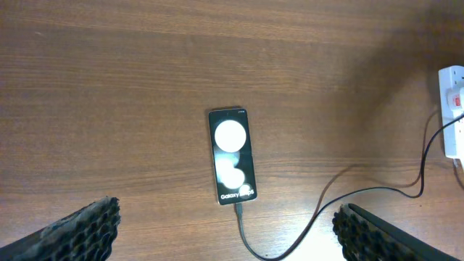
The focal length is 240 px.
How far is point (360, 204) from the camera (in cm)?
47.4
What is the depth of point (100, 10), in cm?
39.4
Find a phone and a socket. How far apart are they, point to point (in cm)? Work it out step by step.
Phone: at (229, 130), depth ≈ 42.0 cm
Socket: at (452, 73), depth ≈ 52.4 cm
Difference across the image ≈ 51.5 cm
Depth difference = 52.4 - 42.0 = 10.4 cm
Straight-line distance = sqrt(difference across the image^2 + depth difference^2) = sqrt(51.5^2 + 10.4^2) = 52.5 cm
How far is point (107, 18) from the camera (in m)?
0.396
